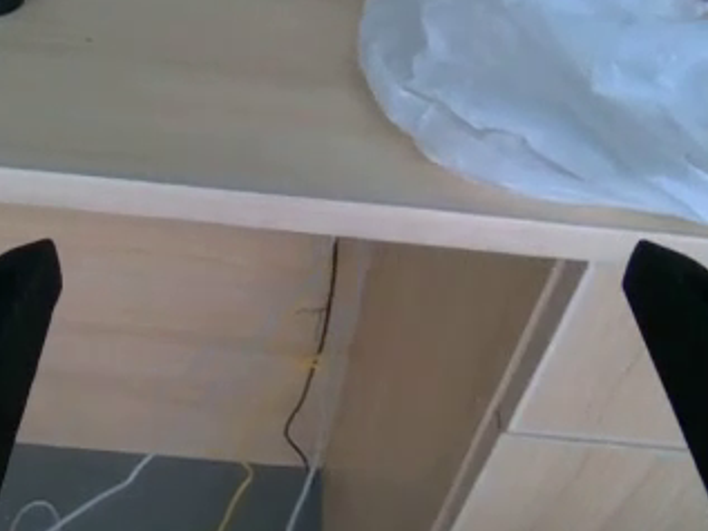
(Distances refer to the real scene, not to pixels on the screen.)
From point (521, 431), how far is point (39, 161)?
288 mm

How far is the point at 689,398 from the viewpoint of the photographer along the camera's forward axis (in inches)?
4.53

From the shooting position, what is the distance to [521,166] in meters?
0.307

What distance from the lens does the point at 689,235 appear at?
1.038 feet

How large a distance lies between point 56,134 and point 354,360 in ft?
2.362

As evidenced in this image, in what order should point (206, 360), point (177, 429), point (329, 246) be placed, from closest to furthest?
1. point (329, 246)
2. point (206, 360)
3. point (177, 429)

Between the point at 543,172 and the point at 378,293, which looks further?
the point at 378,293

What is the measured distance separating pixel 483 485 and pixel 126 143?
11.56 inches

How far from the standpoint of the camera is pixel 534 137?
29.9 cm

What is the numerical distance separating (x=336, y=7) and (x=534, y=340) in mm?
237

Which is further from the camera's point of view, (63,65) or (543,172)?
(63,65)

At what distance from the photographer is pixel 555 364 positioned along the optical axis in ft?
1.223

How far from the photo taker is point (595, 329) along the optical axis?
14.01 inches

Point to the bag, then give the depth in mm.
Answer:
[653, 43], 254 mm

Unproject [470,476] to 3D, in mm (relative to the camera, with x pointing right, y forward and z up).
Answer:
(74, 462, -134)

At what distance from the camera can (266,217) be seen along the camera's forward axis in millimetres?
300

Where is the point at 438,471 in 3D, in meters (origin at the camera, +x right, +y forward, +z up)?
(0.061, 0.524, -0.149)

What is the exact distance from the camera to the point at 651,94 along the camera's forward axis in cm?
26.0
